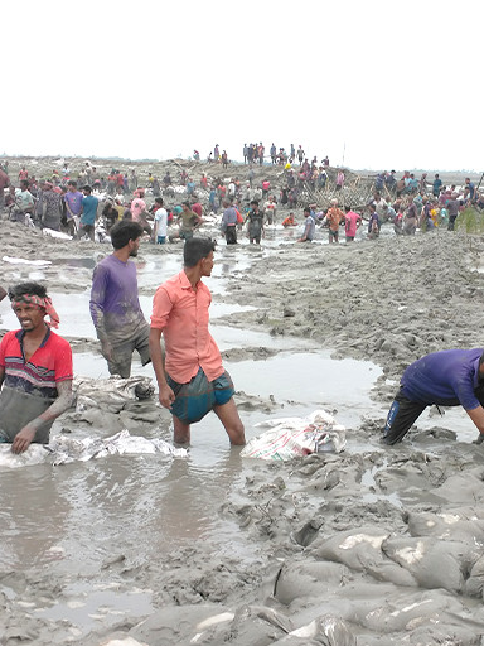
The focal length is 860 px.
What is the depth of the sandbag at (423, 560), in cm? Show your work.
Edges: (381, 545), (476, 557)
Actual span: about 39.4 cm
Apparent span = sqrt((476 - 381)^2 + (557 - 545)^2) = 96 px
Distance = focal length * actual span / apparent span = 860 * 39.4 / 96 = 353.0 cm
